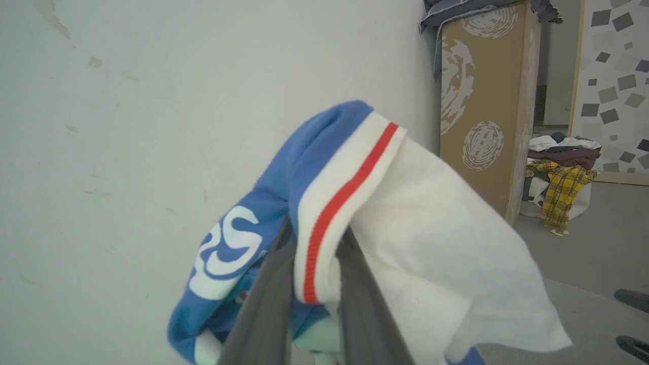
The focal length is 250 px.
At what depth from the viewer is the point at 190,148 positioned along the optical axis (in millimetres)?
416

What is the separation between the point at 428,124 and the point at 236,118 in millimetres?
724

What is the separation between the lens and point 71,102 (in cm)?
30.1

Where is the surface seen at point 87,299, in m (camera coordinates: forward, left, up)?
(0.350, 0.343, -0.178)

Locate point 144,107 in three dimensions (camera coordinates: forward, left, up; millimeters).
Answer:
(358, 260, 102)

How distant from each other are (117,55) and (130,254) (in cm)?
29.2

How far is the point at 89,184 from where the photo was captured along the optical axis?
0.332 metres

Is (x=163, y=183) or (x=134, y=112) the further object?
(x=163, y=183)

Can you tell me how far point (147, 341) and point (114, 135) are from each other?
0.347 meters

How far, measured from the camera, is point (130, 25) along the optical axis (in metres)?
0.330

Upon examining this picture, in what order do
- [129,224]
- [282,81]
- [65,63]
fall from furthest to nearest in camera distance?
[282,81] → [129,224] → [65,63]

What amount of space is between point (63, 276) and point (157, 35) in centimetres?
36.3

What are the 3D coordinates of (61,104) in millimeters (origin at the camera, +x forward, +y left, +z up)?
(294, 324, 91)

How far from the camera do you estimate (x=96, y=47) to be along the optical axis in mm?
310

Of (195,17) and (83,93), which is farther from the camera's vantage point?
(195,17)

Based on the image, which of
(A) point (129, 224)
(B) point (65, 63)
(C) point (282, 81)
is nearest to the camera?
(B) point (65, 63)

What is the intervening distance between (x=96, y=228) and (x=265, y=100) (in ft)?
1.118

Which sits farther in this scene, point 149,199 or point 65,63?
point 149,199

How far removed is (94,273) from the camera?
35.1 cm

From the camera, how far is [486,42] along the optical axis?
69.5cm

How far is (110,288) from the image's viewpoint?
0.369 meters

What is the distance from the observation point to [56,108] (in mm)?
292

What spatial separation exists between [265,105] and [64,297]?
430mm
